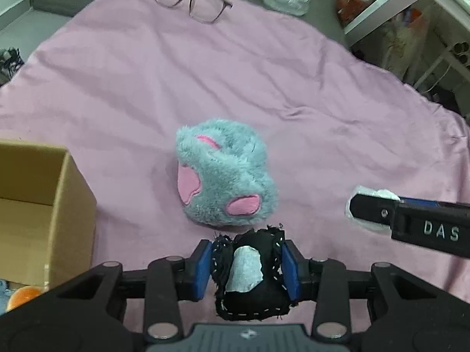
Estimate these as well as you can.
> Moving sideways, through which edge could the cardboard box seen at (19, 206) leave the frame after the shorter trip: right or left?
Left
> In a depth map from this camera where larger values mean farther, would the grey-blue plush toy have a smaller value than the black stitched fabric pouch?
No
